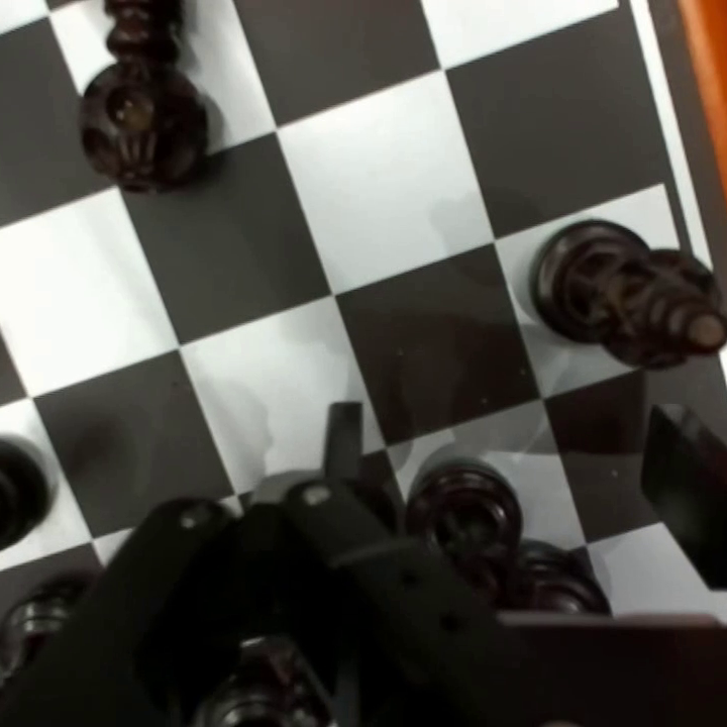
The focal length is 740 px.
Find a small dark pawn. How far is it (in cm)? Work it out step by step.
Location: (623, 296)
Opposite edges: (610, 352), (652, 251)
Size in pixels = sqrt((652 - 610)^2 + (352 - 251)^2) = 109 px
True size: about 1.8 cm
Distance = focal length * true size / size in pixels = 740 * 1.8 / 109 = 12.2 cm
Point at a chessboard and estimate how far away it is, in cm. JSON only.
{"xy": [112, 324], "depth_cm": 17.8}
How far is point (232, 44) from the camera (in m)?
0.165
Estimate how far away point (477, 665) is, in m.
0.077
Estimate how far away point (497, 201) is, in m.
0.169
